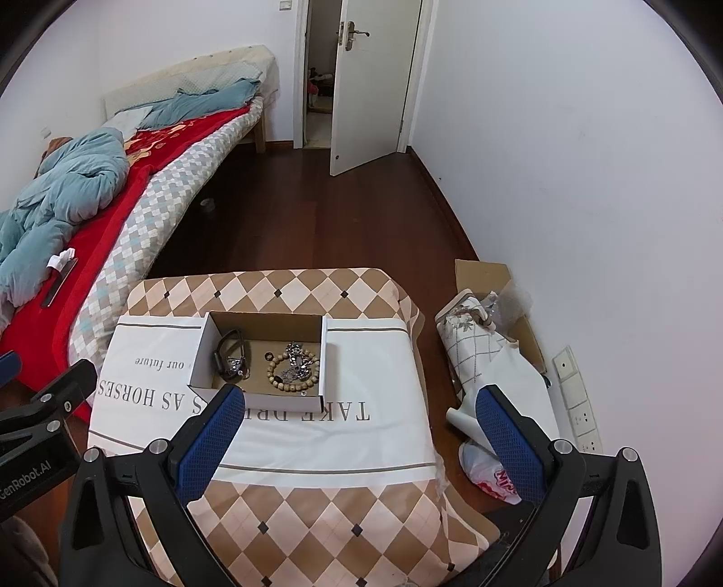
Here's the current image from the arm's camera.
Kindly provide the distance between the spot at pixel (x=480, y=208) and the spot at pixel (x=306, y=483).
1. 1874 mm 2. 1242 mm 3. 823 mm 4. 2828 mm
Answer: 2
Kindly provide the distance between the spot at pixel (x=477, y=150) and the spot at pixel (x=510, y=192).
1. 776 mm 2. 356 mm 3. 1694 mm
Answer: 2
Kindly provide the distance between the spot at pixel (x=361, y=320) and the spot at pixel (x=345, y=139).
1. 3248 mm 2. 1536 mm
Answer: 2
Estimate the camera's range to the spot at pixel (x=361, y=320).
1. 477 mm 2. 328 mm 3. 694 mm
Answer: 1
